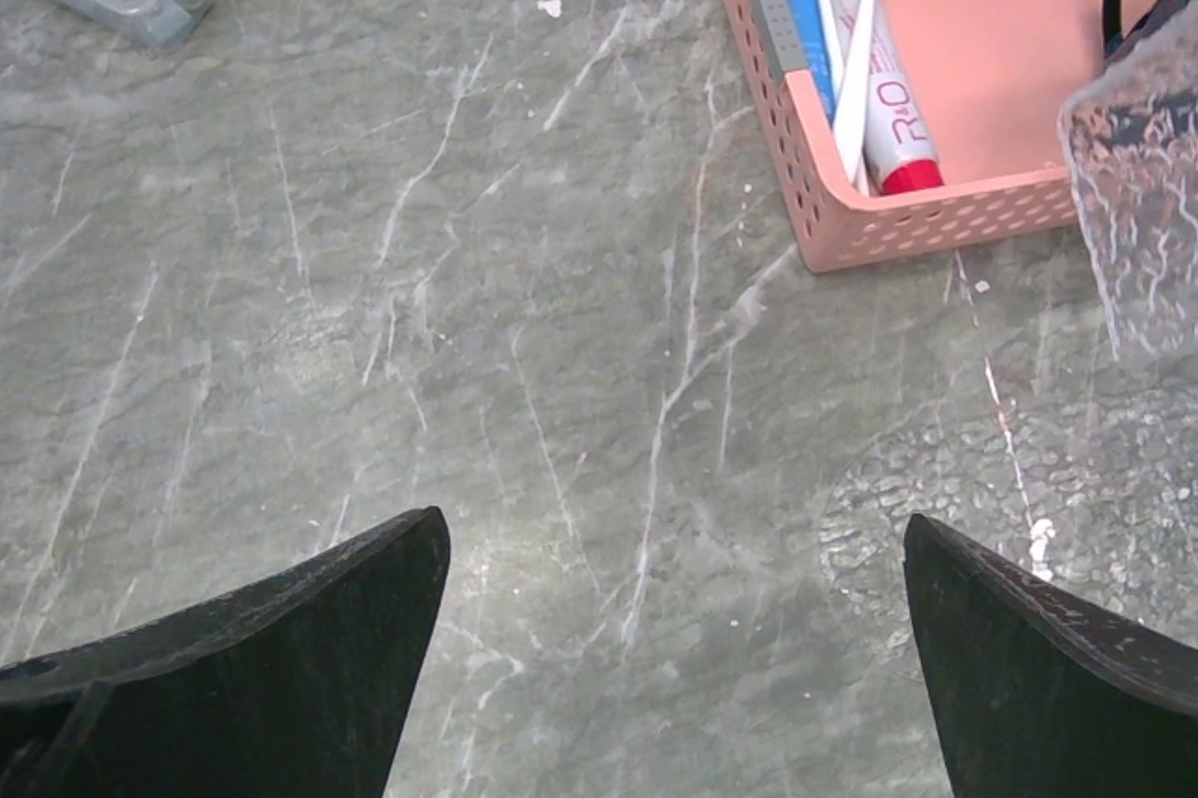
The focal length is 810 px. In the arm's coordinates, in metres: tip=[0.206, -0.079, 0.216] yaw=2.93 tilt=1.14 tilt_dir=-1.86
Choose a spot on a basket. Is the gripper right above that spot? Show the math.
Basket: pixel (999, 58)
Where the gripper would land: (613, 593)
Gap right in the picture ≈ 0.197 m
Gap up in the picture ≈ 0.286 m
Picture right, in the arm's axes = (cos(yaw), sin(yaw)) = (cos(2.93), sin(2.93)) = (-0.978, 0.210)
Picture up, in the arm's axes = (-sin(yaw), cos(yaw)) = (-0.210, -0.978)
Move = gap right * picture right + gap up * picture up = 0.197 * (-0.978, 0.210) + 0.286 * (-0.210, -0.978) = (-0.253, -0.238) m
New position = tip + move = (0.206, -0.079) + (-0.253, -0.238) = (-0.047, -0.317) m
Distance to move = sqrt((-0.253)^2 + (-0.238)^2) = 0.347 m
Lined up (within 0.02 m)? 0.347 >= 0.02, so no
